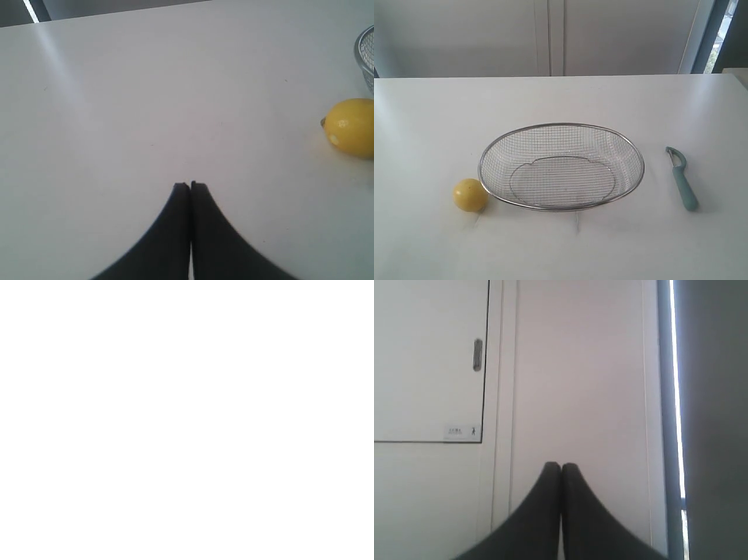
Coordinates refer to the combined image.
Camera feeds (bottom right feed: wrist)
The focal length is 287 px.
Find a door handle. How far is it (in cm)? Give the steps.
Pixel: (477, 355)
Edge pixels: (476, 371), (478, 338)
Apparent size = √((478 - 476)² + (371 - 338)²) = 33 px
Real size ≈ 11.4 cm
Depth = focal length · real size / apparent size = 287 · 11.4 / 33 = 99.1 cm
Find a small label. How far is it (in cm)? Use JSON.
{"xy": [460, 432], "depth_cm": 98.4}
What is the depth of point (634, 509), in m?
1.006
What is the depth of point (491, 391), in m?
1.012
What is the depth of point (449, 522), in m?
1.011
